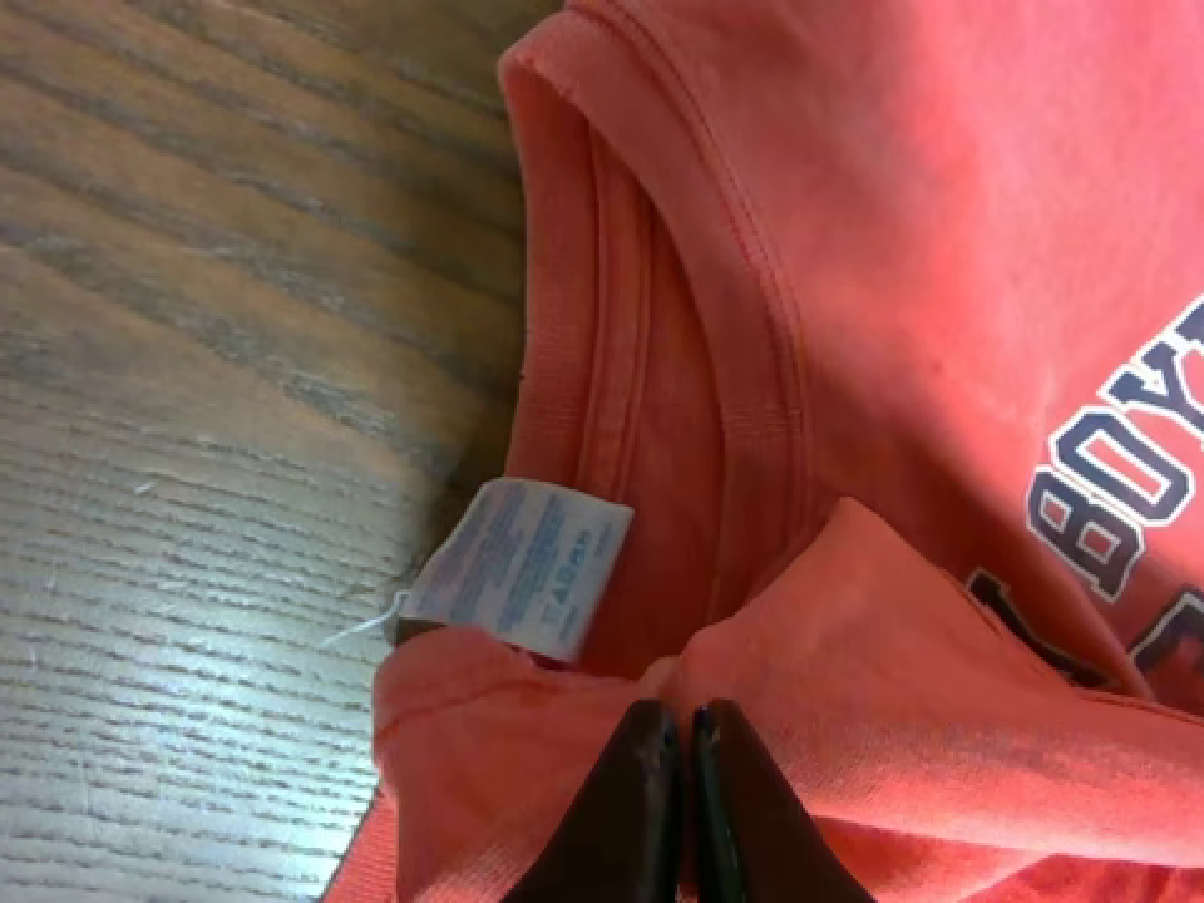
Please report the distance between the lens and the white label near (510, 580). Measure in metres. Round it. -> Around 0.15 metres
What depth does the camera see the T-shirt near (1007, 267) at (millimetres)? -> Around 174 millimetres
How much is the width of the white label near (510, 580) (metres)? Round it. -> Around 0.03 metres
